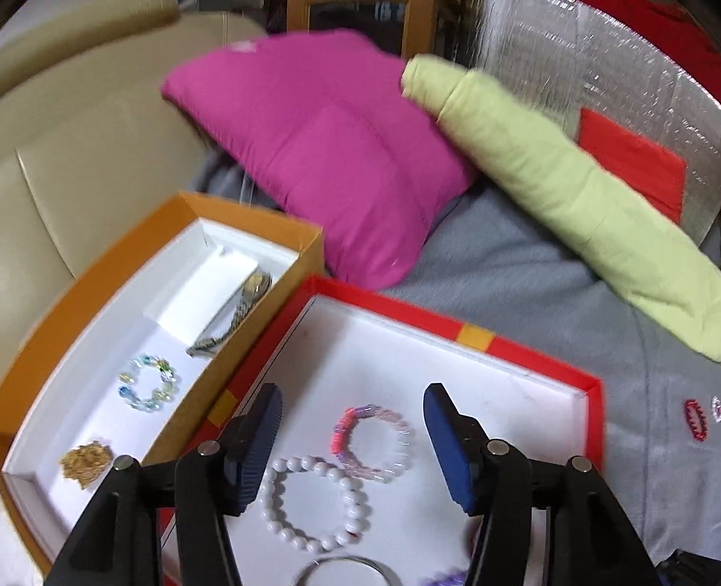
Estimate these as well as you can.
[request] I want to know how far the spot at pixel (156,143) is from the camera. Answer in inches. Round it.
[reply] roughly 11 inches
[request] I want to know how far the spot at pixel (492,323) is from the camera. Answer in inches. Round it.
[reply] roughly 10 inches
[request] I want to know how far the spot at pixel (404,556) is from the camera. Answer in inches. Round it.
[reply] roughly 5 inches
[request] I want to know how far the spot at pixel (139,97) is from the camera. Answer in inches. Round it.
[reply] roughly 10 inches
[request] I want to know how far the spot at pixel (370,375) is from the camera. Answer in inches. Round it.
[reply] roughly 8 inches
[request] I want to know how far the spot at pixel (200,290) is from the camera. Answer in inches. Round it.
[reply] roughly 10 inches
